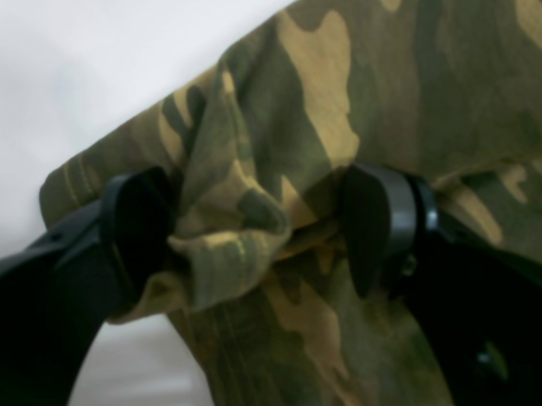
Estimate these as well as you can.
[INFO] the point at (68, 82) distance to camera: 14.8 centimeters
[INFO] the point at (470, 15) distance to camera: 9.1 centimeters
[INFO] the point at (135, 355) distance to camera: 15.9 centimeters
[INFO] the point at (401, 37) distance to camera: 9.7 centimeters
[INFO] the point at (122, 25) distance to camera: 13.9 centimeters
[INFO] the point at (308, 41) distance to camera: 9.9 centimeters
